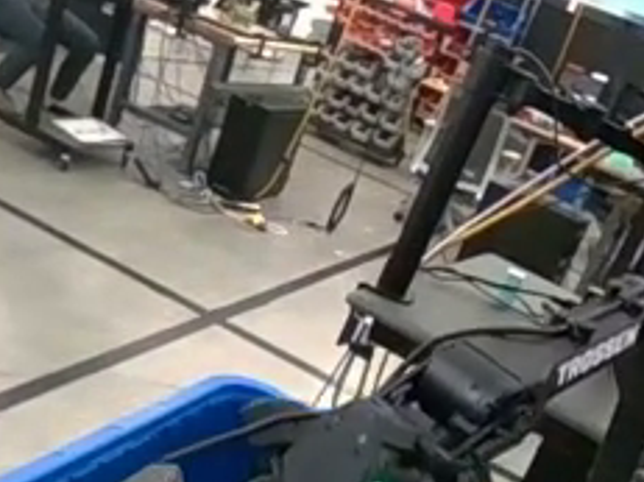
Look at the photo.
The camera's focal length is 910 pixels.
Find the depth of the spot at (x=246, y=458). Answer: 83 cm
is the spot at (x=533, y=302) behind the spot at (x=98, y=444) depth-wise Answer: yes
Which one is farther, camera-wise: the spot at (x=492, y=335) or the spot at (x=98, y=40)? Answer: the spot at (x=98, y=40)
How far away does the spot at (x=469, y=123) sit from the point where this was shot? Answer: 129 cm
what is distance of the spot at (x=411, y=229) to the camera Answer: 135 cm
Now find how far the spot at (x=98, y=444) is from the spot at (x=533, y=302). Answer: 106 cm
